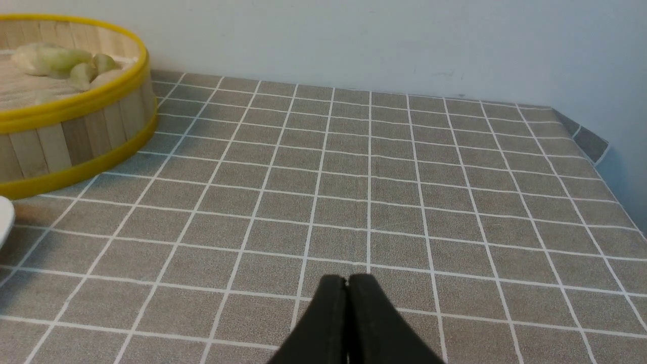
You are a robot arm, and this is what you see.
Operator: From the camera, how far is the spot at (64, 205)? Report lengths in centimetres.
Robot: 36.2
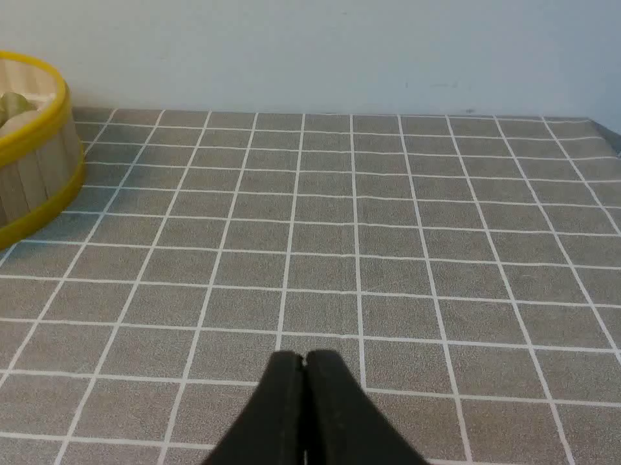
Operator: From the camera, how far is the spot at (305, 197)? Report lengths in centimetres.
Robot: 45.5
